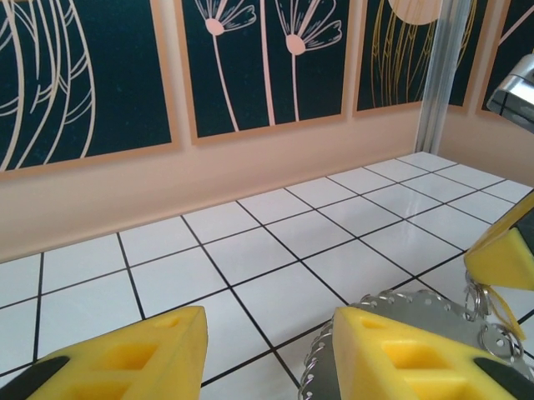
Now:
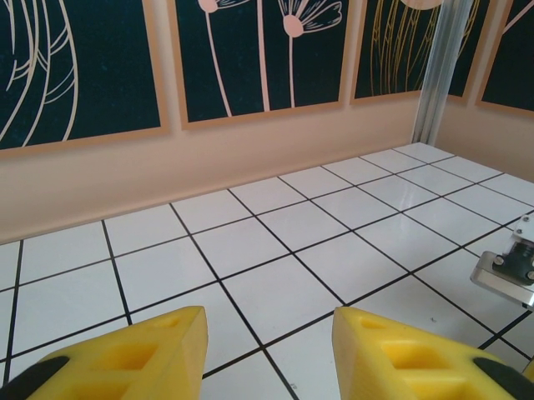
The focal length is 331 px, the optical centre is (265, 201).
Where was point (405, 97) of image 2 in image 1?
[406, 108]
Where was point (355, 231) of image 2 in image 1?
[361, 238]
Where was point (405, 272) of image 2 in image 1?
[410, 276]
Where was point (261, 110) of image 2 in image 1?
[267, 124]
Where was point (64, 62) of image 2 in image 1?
[83, 85]
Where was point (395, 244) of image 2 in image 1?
[400, 250]
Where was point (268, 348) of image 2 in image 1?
[278, 350]
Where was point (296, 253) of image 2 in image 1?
[303, 260]
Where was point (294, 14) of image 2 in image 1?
[296, 33]
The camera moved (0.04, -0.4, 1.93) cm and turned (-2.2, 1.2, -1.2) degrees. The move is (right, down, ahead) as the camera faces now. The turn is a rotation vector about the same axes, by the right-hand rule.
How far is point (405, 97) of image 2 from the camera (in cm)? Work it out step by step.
In image 1: (406, 108)
Lens distortion: small
Corrected for the turn = (406, 108) rotated by (2.2, -1.2, 1.2) degrees = (401, 98)
Shift in x = 401 − 405 = -4 px, too small to triangulate
Estimated depth ≈ 74.6 cm
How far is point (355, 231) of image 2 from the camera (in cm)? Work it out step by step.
In image 1: (361, 238)
Lens distortion: small
Corrected for the turn = (361, 238) rotated by (2.2, -1.2, 1.2) degrees = (353, 227)
Shift in y = 227 − 231 = -4 px, too small to triangulate
Estimated depth ≈ 46.0 cm
